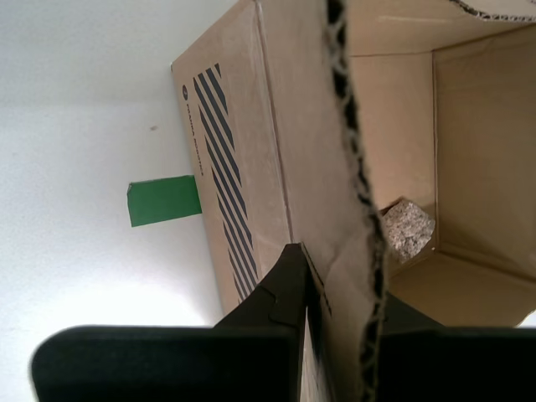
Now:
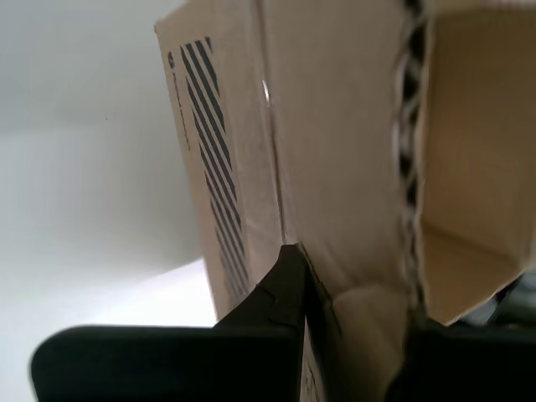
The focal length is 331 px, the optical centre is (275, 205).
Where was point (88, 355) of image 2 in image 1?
on the gripper
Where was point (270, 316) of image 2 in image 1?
on the gripper
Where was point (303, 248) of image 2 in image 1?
on the gripper
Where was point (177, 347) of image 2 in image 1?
on the gripper
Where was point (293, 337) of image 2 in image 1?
on the gripper
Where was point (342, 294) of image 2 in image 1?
on the gripper
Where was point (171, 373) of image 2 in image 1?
on the gripper
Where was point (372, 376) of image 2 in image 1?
on the gripper
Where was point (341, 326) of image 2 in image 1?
on the gripper
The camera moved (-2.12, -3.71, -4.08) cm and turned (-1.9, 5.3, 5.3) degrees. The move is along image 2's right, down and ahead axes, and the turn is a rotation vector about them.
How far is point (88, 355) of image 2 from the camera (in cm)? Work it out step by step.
In image 1: it moves with the camera, so can't triangulate
Depth by eye: about 3.5 cm
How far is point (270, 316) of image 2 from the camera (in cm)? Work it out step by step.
In image 1: it moves with the camera, so can't triangulate
Depth by eye: about 6.0 cm
